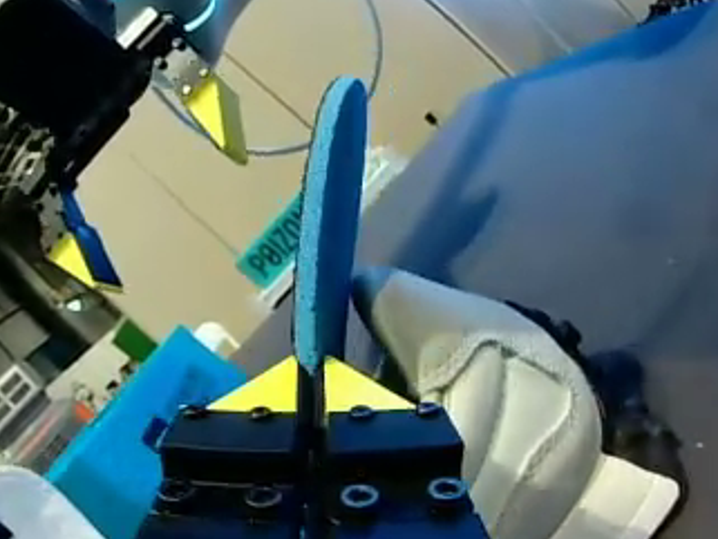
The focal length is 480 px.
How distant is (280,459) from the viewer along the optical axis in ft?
0.261

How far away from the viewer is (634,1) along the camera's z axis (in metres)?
1.923

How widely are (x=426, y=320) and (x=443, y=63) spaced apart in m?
2.097

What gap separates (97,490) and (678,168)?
0.488 m

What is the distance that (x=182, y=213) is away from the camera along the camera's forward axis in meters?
2.032

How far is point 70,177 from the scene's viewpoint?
0.246 metres

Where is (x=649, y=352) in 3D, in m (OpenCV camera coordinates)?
(0.124, 0.041, 0.174)

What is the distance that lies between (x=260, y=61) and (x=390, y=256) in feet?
5.262

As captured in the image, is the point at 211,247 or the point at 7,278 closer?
the point at 211,247

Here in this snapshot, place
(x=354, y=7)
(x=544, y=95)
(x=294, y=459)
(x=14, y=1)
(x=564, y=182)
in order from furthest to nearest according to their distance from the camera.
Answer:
(x=354, y=7) > (x=544, y=95) > (x=564, y=182) > (x=14, y=1) > (x=294, y=459)

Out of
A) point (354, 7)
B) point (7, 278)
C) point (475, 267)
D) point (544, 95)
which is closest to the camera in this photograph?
point (475, 267)

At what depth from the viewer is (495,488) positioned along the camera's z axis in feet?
0.354

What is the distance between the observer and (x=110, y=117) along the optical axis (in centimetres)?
24.8

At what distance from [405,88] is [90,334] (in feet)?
15.459

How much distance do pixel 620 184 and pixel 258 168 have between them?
185.9 cm

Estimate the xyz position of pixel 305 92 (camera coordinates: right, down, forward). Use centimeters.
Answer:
(-22.8, -76.0, 193.2)

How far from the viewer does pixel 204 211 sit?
203.5 centimetres

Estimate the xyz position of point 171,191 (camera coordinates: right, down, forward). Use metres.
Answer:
(-0.846, -0.335, 1.993)

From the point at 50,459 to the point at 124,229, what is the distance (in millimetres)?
1587

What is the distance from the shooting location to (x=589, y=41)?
1988 millimetres

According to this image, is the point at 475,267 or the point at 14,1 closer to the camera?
the point at 14,1

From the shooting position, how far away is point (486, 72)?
1.987 metres

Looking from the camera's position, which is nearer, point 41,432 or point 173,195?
point 173,195
